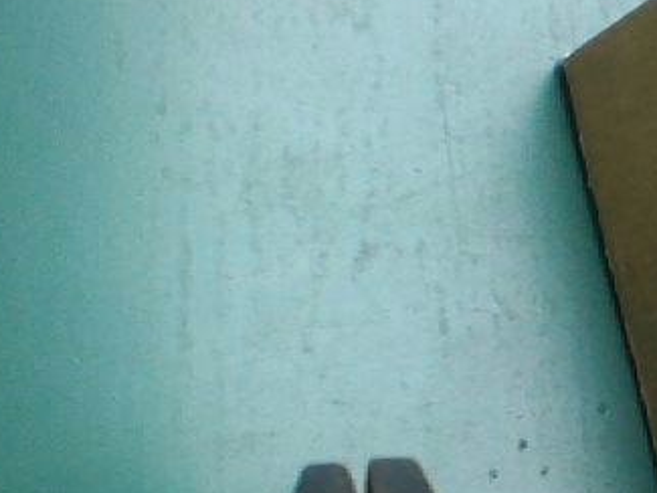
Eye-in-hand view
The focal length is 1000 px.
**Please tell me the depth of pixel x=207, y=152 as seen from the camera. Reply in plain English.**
It's 31.5 centimeters away.

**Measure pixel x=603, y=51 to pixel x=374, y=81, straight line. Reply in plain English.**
It's about 7.5 centimeters.

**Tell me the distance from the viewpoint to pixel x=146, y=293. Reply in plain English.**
Approximately 30.1 centimeters.

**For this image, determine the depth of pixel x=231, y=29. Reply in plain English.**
It's roughly 32.6 centimeters from the lens.

